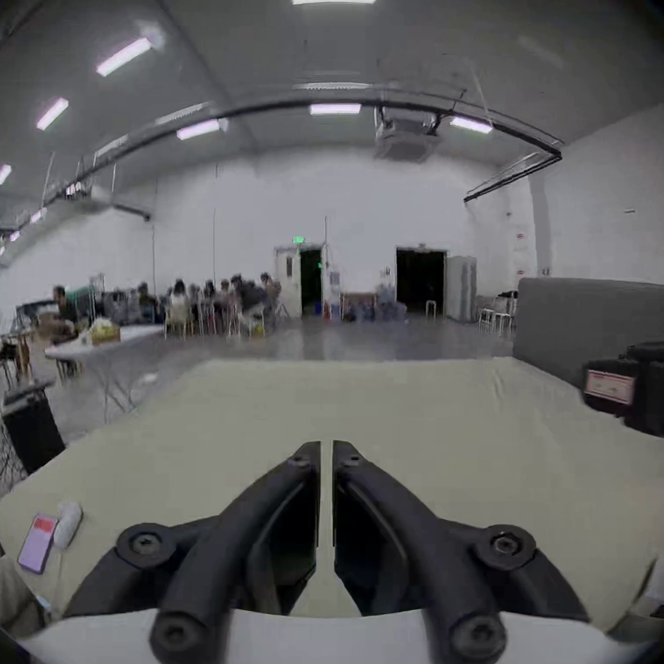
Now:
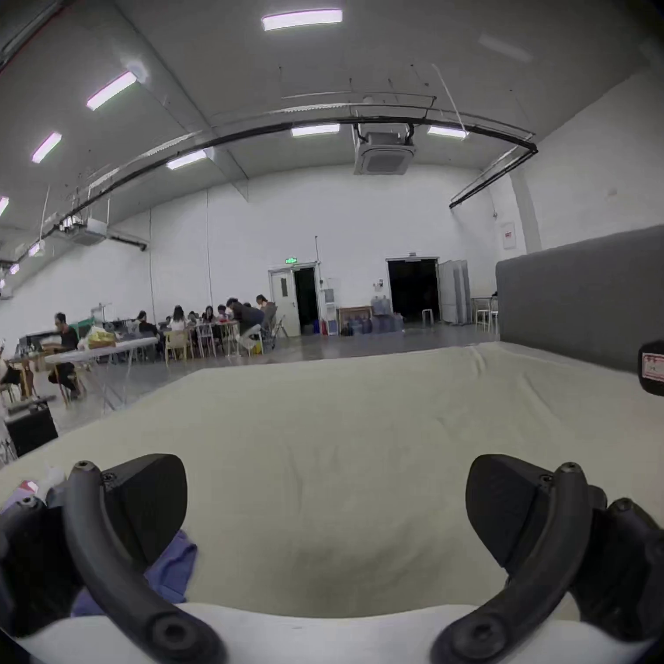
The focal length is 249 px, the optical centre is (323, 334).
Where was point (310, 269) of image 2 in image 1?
[317, 251]
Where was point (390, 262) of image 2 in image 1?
[399, 250]
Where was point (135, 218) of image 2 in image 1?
[141, 187]
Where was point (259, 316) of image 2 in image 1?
[262, 295]
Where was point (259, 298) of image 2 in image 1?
[263, 277]
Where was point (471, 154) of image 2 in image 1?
[492, 149]
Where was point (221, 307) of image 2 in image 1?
[224, 283]
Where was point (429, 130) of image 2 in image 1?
[453, 121]
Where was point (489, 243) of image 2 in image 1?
[500, 242]
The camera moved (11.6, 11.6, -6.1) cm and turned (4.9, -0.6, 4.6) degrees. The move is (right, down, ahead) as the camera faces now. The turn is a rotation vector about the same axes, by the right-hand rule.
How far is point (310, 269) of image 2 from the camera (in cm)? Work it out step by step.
Same point in image 1: (317, 251)
Lens distortion: small
Corrected for the turn = (317, 251) rotated by (-4.9, 0.6, -4.6) degrees = (314, 275)
Shift in y = 275 − 269 = 6 px, too small to triangulate
Depth ≈ 730.5 cm
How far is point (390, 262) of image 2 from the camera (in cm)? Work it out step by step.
Same point in image 1: (399, 250)
Lens distortion: small
Corrected for the turn = (399, 250) rotated by (-4.9, 0.6, -4.6) degrees = (394, 267)
Shift in y = 267 − 262 = 5 px, too small to triangulate
Depth ≈ 717.7 cm
